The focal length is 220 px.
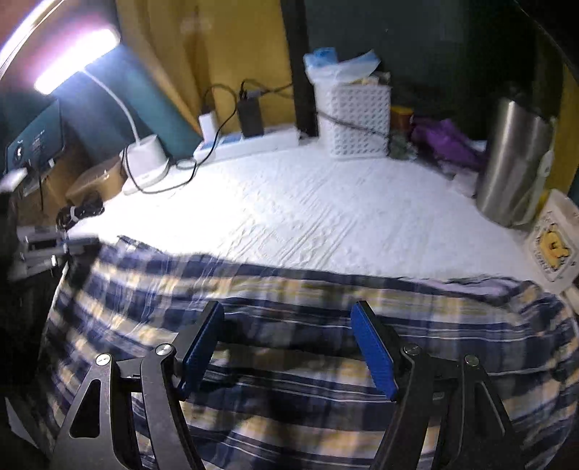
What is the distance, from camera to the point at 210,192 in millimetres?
289

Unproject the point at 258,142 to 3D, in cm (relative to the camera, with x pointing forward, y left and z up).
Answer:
(34.8, 5.1, 17.9)

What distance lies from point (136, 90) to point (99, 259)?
0.914 ft

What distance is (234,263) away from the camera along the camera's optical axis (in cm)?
16.0

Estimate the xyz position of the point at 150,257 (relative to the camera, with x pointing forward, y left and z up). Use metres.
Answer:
(0.179, 0.129, -0.010)

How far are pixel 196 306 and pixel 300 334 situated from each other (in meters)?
0.078

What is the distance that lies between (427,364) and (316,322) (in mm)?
71

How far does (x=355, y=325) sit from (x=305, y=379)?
4.0 centimetres

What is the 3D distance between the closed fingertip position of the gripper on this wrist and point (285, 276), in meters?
0.023

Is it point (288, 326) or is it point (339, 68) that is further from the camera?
point (339, 68)

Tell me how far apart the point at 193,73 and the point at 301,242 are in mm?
375

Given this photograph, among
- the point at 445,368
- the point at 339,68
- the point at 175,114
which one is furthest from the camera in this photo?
the point at 175,114

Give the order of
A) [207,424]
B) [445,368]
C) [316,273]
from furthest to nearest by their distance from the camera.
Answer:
[316,273]
[207,424]
[445,368]

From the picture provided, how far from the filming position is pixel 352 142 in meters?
0.287

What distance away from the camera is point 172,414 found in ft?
0.137

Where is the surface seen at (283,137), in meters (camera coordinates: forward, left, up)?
(0.348, 0.008, 0.187)

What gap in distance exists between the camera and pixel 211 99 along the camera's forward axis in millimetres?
330

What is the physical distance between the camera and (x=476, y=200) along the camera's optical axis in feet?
0.687

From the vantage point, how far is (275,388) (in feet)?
0.332

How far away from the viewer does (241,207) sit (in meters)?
0.254

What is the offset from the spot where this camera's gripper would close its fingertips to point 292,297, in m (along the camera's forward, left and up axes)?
(0.005, -0.001, 0.006)

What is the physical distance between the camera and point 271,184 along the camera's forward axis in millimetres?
281

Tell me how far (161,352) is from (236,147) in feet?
1.164

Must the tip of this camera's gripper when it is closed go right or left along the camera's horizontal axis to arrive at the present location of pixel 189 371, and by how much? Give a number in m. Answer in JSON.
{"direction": "left", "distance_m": 0.037}

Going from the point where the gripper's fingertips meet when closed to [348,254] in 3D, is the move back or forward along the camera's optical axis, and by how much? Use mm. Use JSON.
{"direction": "forward", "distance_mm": 59}

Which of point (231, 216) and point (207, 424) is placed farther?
point (231, 216)

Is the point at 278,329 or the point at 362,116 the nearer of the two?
the point at 278,329
